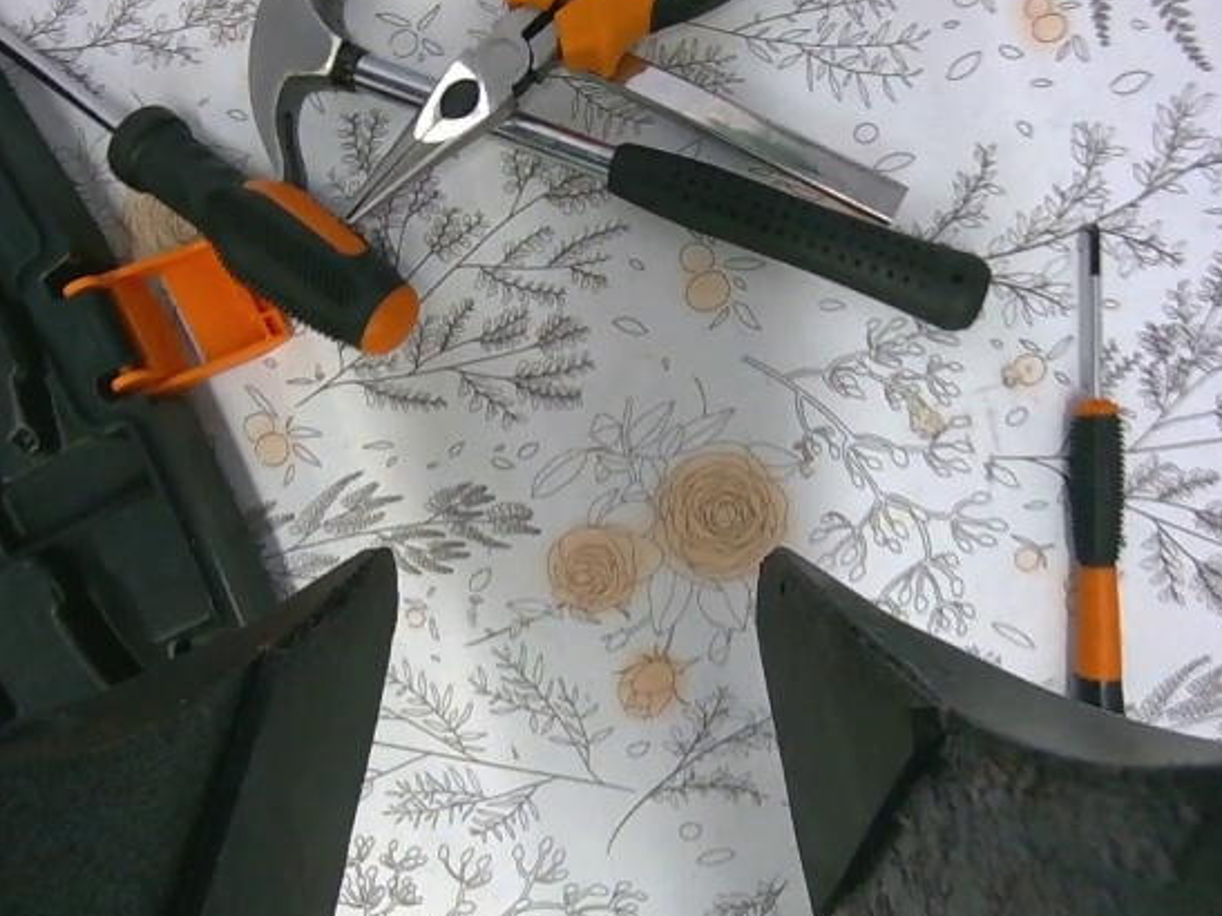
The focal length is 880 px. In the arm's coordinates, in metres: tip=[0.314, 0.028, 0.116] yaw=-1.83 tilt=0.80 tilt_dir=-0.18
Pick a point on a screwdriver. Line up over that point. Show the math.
Screwdriver: at (1093, 439)
Where the gripper would land: (609, 494)
Gap right in the image ≈ 0.134 m
Gap up in the image ≈ 0.016 m
Image right, in the arm's axes = (cos(yaw), sin(yaw)) = (cos(-1.83), sin(-1.83)) = (-0.256, -0.967)
Image up, in the arm's axes = (-sin(yaw), cos(yaw)) = (0.967, -0.256)
Move = gap right × image right + gap up × image up = 0.134 × (-0.256, -0.967) + 0.016 × (0.967, -0.256) = (-0.019, -0.134) m
New position = tip + move = (0.314, 0.028) + (-0.019, -0.134) = (0.295, -0.106) m
Distance to move = √((-0.019)² + (-0.134)²) = 0.135 m
Lined up before the move (within 0.02 m)? 0.135 ≥ 0.02, so no
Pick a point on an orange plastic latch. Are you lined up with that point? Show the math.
Orange plastic latch: at (195, 325)
Where the gripper would land: (609, 494)
Gap right in the image ≈ -0.121 m
Gap up in the image ≈ 0.051 m
Image right, in the arm's axes = (cos(yaw), sin(yaw)) = (cos(-1.83), sin(-1.83)) = (-0.256, -0.967)
Image up, in the arm's axes = (-sin(yaw), cos(yaw)) = (0.967, -0.256)
Move = gap right × image right + gap up × image up = -0.121 × (-0.256, -0.967) + 0.051 × (0.967, -0.256) = (0.080, 0.104) m
New position = tip + move = (0.314, 0.028) + (0.080, 0.104) = (0.394, 0.132) m
Distance to move = √(0.080² + 0.104²) = 0.131 m
Lined up (within 0.02 m)? 0.131 ≥ 0.02, so no
